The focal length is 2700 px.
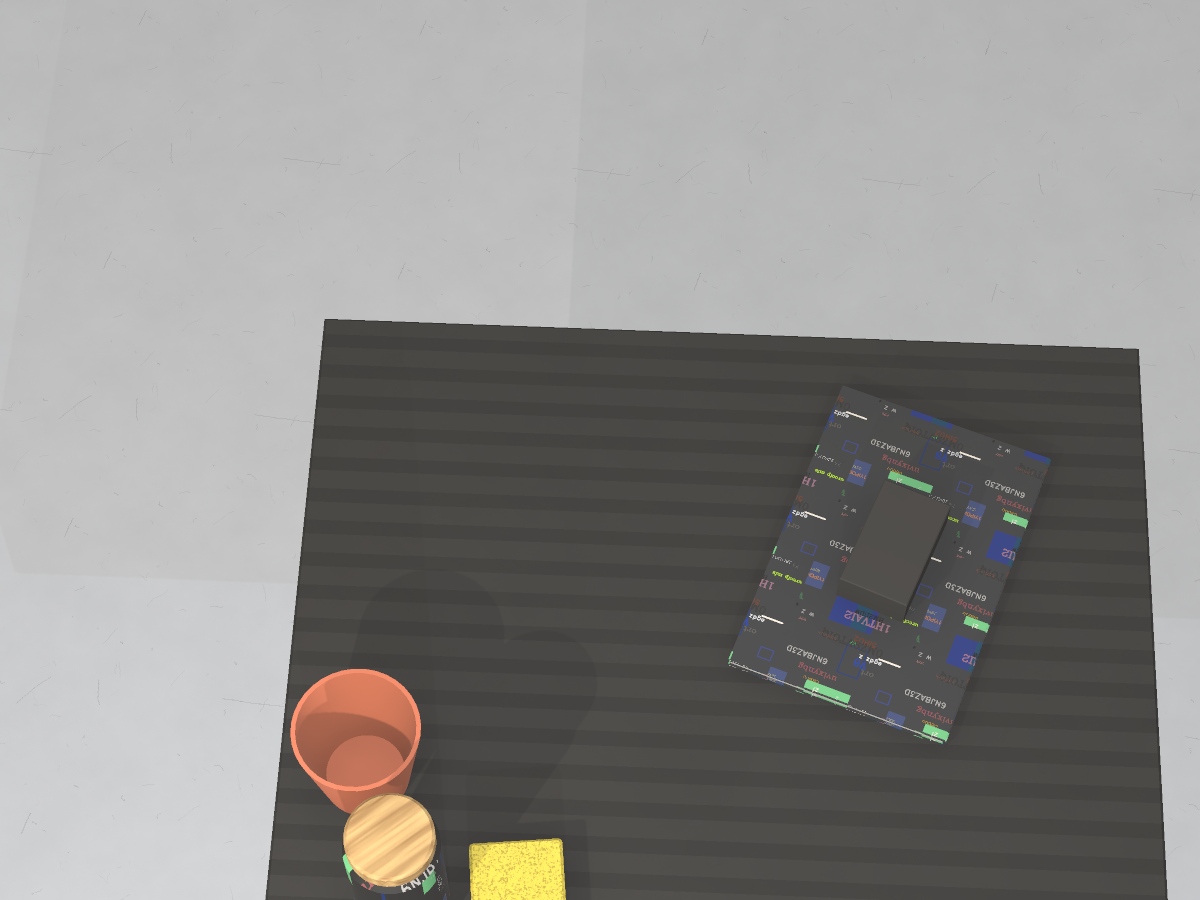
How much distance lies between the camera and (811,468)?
6.250 feet

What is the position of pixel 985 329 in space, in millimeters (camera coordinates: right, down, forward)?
(392, -122, 2747)

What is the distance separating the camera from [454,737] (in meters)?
1.825

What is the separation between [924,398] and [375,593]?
0.417m

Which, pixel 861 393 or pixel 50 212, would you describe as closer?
pixel 861 393

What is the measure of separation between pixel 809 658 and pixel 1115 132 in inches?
46.82

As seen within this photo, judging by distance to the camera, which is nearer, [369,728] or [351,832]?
[351,832]

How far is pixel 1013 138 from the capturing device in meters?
2.850

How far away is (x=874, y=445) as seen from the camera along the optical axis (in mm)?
1913

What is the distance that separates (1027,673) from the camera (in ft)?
6.053

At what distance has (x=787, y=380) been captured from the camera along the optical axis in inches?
76.65

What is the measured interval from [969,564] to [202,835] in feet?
3.063

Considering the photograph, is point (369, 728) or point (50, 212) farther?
point (50, 212)

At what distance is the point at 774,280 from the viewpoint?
2.773m

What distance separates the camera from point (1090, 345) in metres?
2.738

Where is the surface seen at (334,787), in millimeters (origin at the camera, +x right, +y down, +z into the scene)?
(-169, 215, 1720)

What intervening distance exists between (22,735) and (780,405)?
3.152 ft
